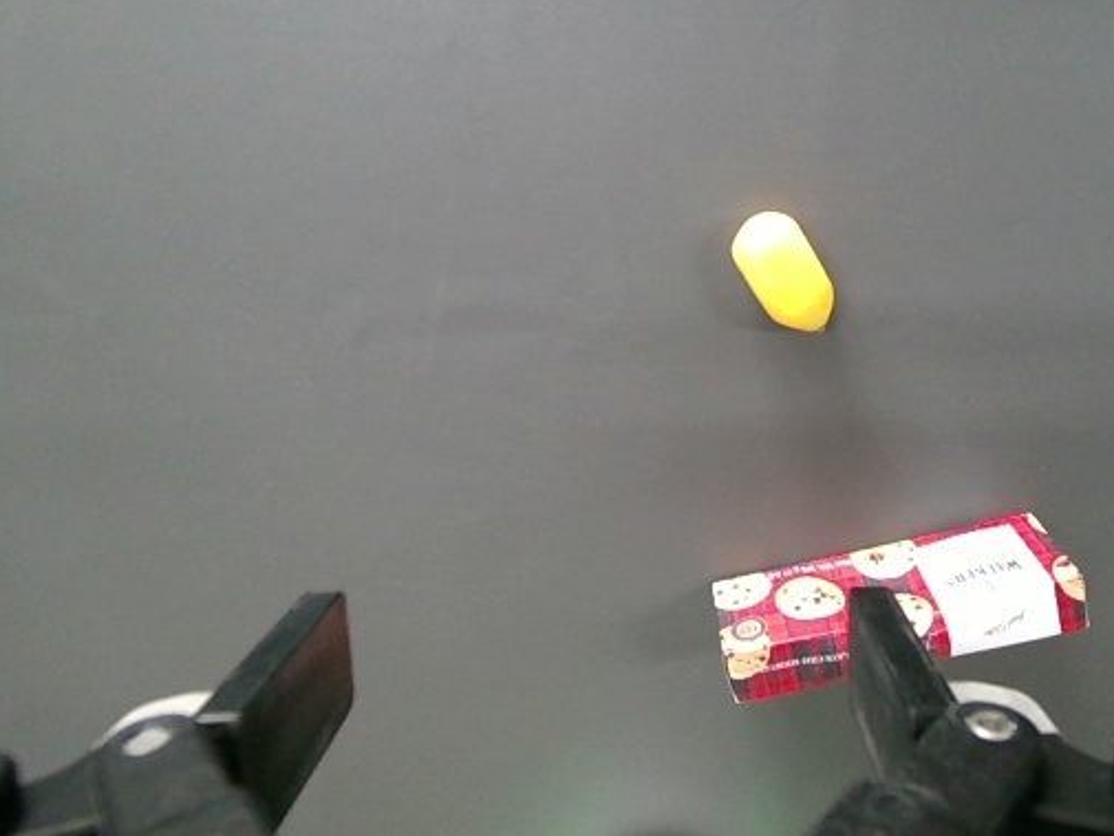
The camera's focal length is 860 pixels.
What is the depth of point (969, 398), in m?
0.604
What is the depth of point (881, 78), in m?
0.554
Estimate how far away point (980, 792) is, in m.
0.085
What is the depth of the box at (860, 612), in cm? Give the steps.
True size ~ 24.8 cm
Opposite edges: (721, 642), (1075, 566)
Size in pixels = sqrt((1075 - 721)**2 + (642 - 566)**2) = 362 px
Distance from the camera = focal length * true size / size in pixels = 860 * 24.8 / 362 = 58.9 cm
